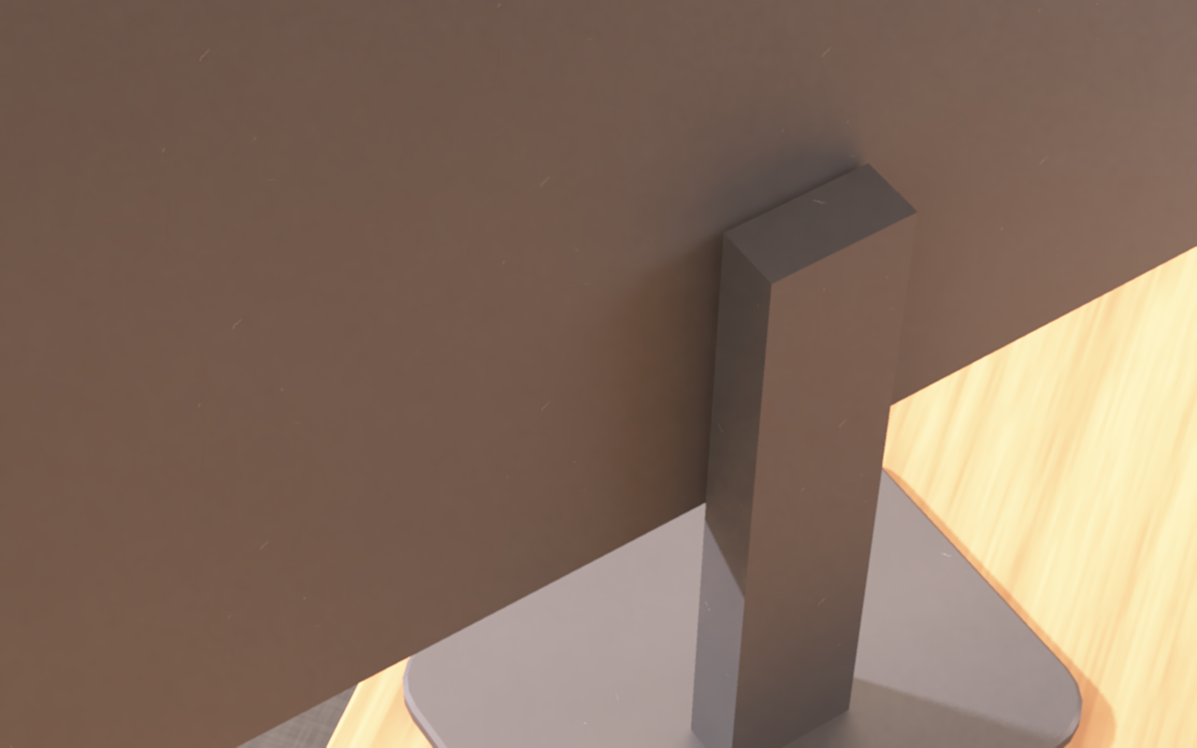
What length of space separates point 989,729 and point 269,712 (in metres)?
0.30

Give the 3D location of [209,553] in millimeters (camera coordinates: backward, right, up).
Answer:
(-847, -113, -52)

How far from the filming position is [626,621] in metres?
1.12

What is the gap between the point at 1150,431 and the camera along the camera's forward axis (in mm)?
1201

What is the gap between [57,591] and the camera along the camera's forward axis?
81.8cm

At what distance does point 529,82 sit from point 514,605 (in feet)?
1.24

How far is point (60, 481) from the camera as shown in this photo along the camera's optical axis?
786mm

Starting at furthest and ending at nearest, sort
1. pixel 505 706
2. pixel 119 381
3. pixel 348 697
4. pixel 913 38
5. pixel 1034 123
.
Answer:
pixel 348 697, pixel 505 706, pixel 1034 123, pixel 913 38, pixel 119 381

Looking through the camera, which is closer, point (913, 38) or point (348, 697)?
point (913, 38)

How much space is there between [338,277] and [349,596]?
0.14m

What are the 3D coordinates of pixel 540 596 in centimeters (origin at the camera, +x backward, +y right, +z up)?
(-113.0, -2.3, -8.6)

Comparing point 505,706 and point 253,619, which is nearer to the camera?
point 253,619

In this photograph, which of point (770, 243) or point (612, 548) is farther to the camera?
point (612, 548)

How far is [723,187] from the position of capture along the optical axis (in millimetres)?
873

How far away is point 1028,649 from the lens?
3.665ft

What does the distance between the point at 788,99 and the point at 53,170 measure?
0.807 feet

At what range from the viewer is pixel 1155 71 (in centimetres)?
97.2

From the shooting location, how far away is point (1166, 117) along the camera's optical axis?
996 mm

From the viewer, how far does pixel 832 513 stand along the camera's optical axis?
3.245 feet

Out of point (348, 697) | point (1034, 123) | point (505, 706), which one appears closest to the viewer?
point (1034, 123)

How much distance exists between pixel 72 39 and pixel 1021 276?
0.43 meters

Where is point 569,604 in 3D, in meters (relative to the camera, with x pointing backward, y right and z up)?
(-1.128, -0.011, -0.089)

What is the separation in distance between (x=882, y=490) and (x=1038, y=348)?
112 mm
